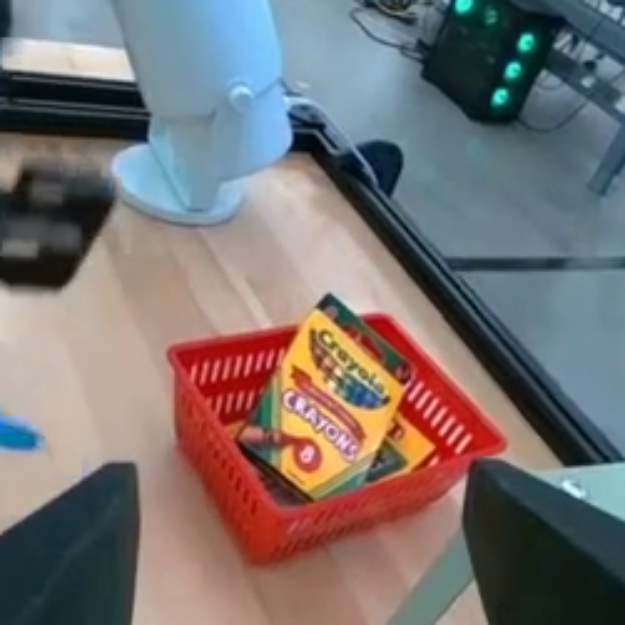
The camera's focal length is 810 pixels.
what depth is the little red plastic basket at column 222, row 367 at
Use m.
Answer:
Around 0.431m.
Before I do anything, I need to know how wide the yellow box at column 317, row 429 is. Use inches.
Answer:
Looks like 2.8in.
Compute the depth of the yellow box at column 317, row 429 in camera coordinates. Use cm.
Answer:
Estimated at 41.5cm.
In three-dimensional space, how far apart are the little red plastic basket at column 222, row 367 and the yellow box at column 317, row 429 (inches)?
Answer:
Around 2.4in, point to point.
